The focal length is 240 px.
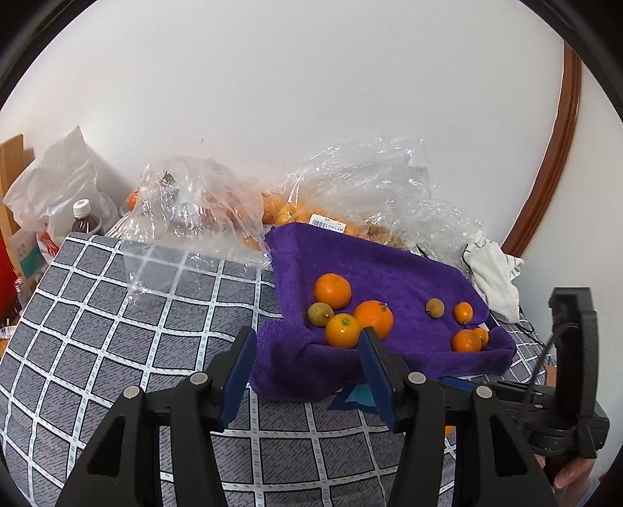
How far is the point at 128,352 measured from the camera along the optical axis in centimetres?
14.0

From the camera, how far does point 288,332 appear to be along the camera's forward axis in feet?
0.547

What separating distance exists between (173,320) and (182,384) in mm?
137

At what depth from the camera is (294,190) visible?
37.9 centimetres

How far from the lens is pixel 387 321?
22.2 cm

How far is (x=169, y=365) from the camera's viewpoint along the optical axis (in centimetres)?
14.9

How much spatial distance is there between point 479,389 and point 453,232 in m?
0.501

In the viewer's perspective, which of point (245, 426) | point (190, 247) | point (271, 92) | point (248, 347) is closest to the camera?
point (248, 347)

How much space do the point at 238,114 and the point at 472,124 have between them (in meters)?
0.489

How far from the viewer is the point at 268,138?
37.0cm

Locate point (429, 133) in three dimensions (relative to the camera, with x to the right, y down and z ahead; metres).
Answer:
(0.243, -0.277, 0.383)

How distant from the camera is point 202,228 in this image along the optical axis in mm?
259

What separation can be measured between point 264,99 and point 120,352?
15.91 inches

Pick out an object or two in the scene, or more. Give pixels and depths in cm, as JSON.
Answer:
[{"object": "purple towel", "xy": [389, 269], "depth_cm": 36.9}, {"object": "greenish-brown fruit", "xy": [319, 314], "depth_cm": 21.9}]

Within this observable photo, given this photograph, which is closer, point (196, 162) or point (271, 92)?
point (196, 162)

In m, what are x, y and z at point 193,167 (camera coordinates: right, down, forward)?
(-0.153, -0.136, 0.272)

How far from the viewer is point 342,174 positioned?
39.8 cm

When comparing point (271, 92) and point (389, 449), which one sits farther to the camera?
point (271, 92)
